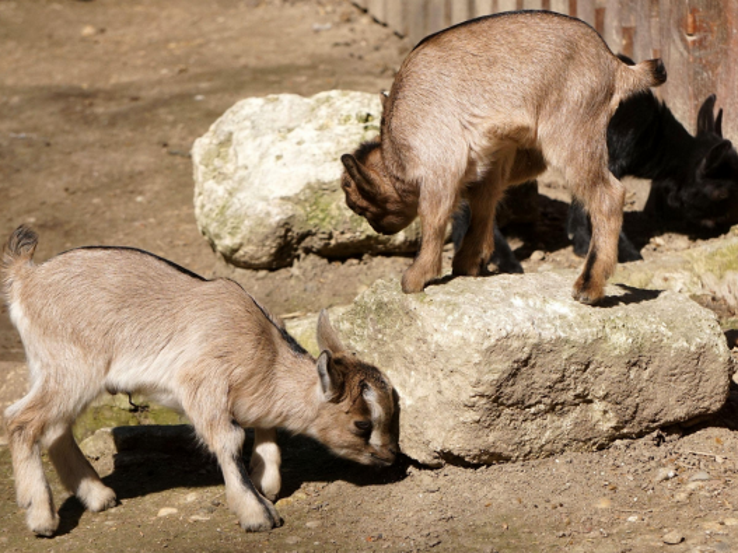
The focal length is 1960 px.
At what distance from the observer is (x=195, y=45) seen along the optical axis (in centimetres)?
2284

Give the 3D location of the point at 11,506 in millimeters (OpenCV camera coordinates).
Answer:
(-1749, 1125, 9611)

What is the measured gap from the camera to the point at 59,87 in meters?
21.3

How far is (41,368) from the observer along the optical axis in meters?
9.10

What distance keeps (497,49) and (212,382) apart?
2.28 meters

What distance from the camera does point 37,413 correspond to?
8.98 metres

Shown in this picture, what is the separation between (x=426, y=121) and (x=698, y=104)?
403cm

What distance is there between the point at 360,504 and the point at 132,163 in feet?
31.2

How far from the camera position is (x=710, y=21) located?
41.1 feet

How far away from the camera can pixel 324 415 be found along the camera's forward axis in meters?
9.32

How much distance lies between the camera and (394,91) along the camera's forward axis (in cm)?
1016

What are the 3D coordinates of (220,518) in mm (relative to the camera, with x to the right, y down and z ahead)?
(-674, 1101, 8901)

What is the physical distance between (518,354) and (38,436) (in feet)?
7.51

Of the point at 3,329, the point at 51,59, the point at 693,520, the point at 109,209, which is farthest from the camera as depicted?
the point at 51,59

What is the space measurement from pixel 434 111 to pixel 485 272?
4.69ft

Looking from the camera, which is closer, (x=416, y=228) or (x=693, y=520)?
(x=693, y=520)

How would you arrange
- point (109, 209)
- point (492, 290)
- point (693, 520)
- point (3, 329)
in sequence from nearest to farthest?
1. point (693, 520)
2. point (492, 290)
3. point (3, 329)
4. point (109, 209)

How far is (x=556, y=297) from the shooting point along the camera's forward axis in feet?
29.8

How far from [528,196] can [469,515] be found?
20.5ft

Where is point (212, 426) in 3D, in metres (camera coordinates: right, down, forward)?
(-0.72, 0.69, 8.96)

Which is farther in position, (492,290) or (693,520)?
(492,290)

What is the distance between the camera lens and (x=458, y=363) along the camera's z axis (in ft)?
27.6

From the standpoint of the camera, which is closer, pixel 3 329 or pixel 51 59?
pixel 3 329
